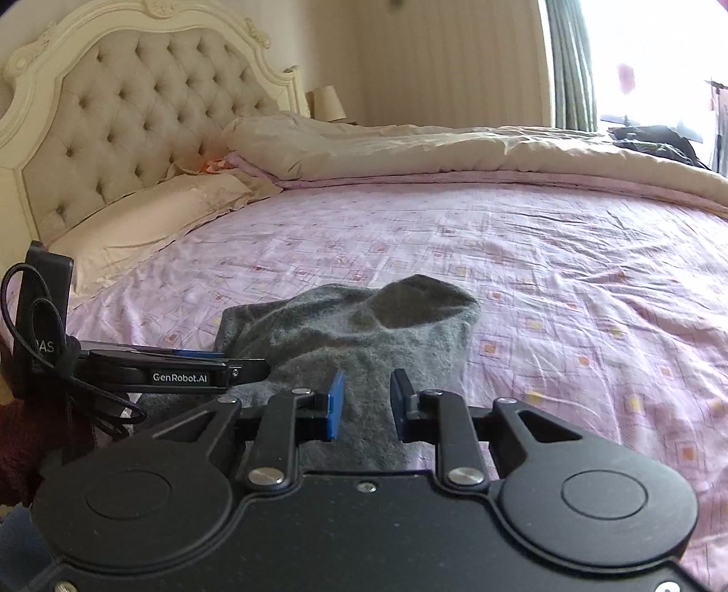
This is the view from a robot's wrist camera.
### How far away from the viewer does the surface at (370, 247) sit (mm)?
477 millimeters

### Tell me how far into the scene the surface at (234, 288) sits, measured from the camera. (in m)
0.416 meters

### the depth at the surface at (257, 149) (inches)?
38.2 inches

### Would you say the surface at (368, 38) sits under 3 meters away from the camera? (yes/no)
Yes

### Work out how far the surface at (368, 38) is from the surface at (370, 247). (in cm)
254.1 centimeters

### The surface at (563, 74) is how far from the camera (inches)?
65.6 inches

